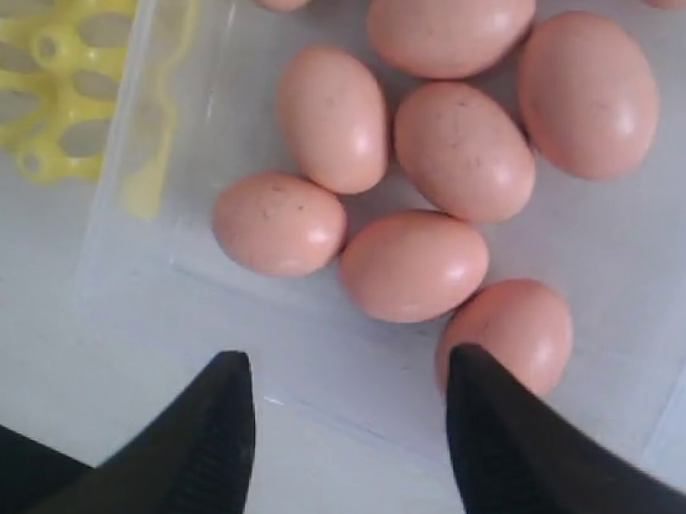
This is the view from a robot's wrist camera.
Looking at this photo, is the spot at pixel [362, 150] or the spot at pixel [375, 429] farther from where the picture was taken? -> Looks like the spot at pixel [375, 429].
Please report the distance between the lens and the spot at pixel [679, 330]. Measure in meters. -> I'd say 0.247 metres.
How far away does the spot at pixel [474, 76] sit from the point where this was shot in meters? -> That's 0.227 metres.
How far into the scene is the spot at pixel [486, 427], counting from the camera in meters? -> It's about 0.095 metres away.
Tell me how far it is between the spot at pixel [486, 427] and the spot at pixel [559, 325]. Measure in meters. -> That's roughly 0.140 metres.
